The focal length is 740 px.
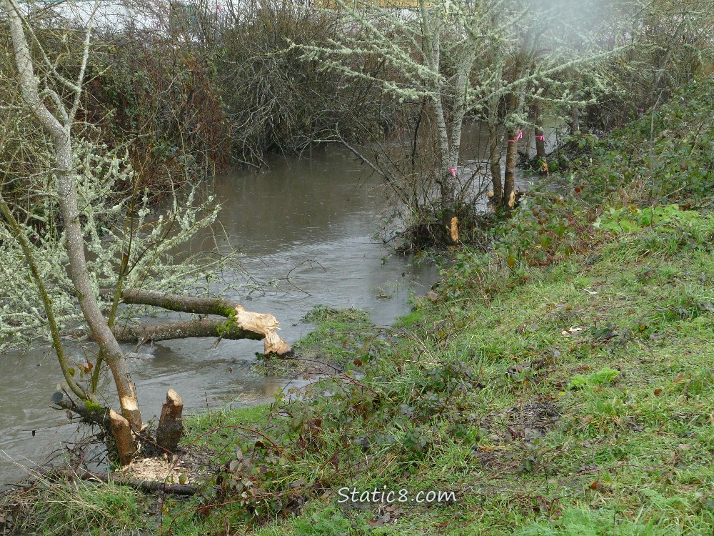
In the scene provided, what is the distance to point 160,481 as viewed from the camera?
15.1ft

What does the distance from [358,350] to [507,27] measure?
6.05 m

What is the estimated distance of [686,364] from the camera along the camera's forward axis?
4.37 m

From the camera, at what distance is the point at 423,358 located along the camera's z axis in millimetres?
5194

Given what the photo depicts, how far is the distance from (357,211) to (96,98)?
4951 mm

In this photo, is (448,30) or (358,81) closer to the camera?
(448,30)

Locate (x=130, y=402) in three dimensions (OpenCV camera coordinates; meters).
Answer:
(-1.56, 0.92, 5.07)

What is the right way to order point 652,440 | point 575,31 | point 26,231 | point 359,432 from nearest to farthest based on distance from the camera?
point 652,440 < point 359,432 < point 26,231 < point 575,31

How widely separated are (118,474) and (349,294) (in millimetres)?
4666

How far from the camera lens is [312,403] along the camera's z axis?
4.88 metres

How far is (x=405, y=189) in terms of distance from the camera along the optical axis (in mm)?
10859

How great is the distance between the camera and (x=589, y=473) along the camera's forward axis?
3.45m

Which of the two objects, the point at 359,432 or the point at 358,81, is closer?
the point at 359,432

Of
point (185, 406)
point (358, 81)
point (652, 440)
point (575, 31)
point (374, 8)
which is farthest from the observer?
point (358, 81)

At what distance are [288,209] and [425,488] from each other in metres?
10.4

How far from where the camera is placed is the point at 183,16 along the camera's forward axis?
632 inches

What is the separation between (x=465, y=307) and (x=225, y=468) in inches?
137

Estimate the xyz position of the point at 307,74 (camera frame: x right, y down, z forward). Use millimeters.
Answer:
(-1160, -4508, 17287)

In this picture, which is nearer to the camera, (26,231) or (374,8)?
(26,231)

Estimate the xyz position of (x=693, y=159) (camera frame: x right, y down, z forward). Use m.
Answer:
(3.81, -1.22, 8.50)

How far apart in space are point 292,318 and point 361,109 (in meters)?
9.68

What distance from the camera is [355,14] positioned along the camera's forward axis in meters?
9.58

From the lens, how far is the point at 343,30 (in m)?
16.7
